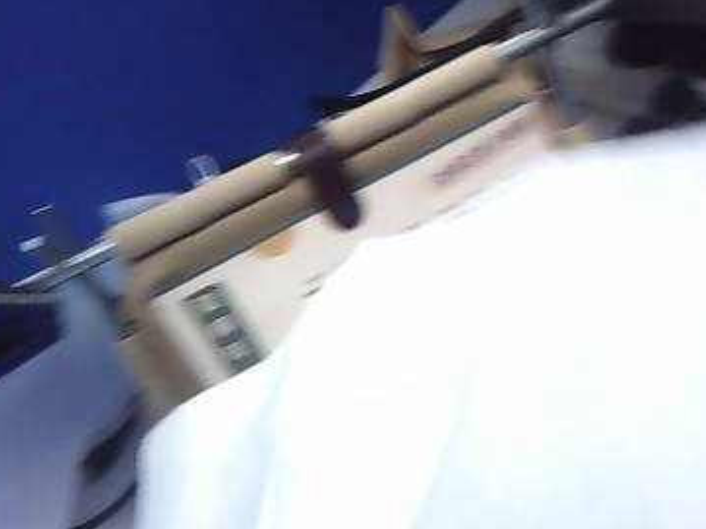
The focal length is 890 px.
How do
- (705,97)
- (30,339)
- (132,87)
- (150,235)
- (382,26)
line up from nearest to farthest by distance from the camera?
(30,339)
(150,235)
(705,97)
(132,87)
(382,26)

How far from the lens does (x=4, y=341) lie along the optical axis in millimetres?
208

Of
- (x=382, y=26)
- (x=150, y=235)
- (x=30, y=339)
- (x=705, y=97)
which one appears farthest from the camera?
(x=382, y=26)

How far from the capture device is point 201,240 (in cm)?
33.2

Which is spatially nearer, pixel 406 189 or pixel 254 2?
pixel 406 189

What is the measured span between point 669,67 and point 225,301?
0.26 metres

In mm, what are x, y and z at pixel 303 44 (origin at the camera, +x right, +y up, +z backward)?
(-31, 138, -564)

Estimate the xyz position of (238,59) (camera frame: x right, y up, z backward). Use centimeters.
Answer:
(-6.7, 12.1, -53.2)

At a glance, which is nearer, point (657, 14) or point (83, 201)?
point (657, 14)

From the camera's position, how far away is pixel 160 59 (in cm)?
49.7

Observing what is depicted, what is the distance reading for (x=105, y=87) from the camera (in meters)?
0.48

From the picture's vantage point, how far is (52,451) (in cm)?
43.0

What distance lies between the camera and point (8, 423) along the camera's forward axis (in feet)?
1.44

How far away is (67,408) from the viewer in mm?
437

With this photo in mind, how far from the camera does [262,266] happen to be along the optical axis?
336 millimetres

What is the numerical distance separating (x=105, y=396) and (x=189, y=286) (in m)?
0.13

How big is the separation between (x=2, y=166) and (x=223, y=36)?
145mm

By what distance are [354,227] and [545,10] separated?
4.16 inches

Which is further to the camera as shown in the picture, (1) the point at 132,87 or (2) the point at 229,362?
(1) the point at 132,87

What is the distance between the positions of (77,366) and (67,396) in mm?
16

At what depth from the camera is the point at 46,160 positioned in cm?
47.0

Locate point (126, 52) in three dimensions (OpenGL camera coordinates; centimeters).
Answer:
(-12.1, 11.3, -48.2)
